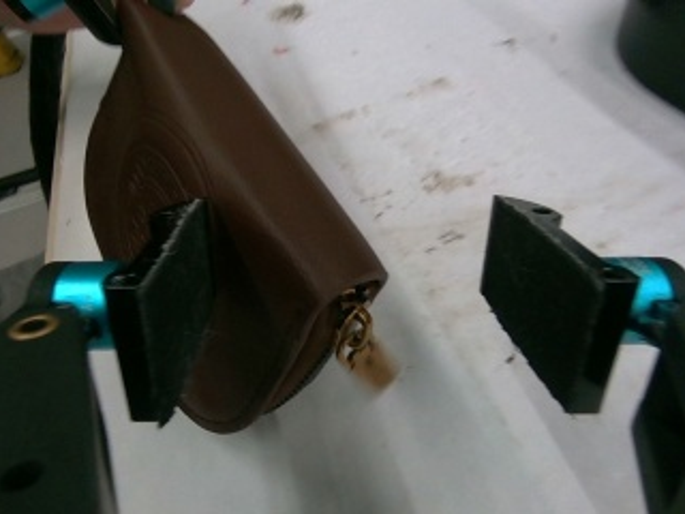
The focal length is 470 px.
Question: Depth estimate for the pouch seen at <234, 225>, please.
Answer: I'd say 101 mm.

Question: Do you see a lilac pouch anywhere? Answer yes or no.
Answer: No.

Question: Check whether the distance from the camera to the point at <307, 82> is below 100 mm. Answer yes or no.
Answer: No.

